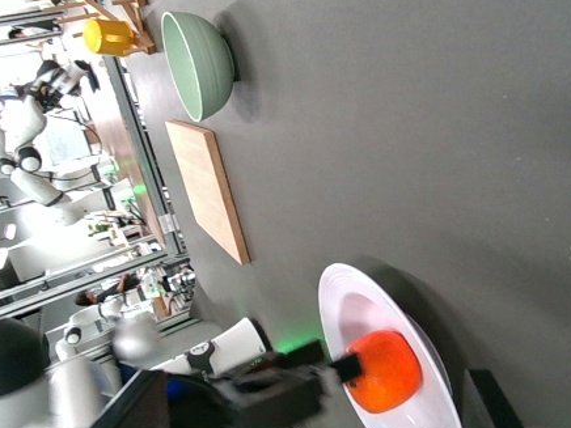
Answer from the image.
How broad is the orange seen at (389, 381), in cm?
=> about 6.8 cm
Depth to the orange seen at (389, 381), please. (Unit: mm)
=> about 422 mm
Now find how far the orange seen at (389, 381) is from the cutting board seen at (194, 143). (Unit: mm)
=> about 615 mm
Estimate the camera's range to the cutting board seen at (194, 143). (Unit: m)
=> about 0.894 m
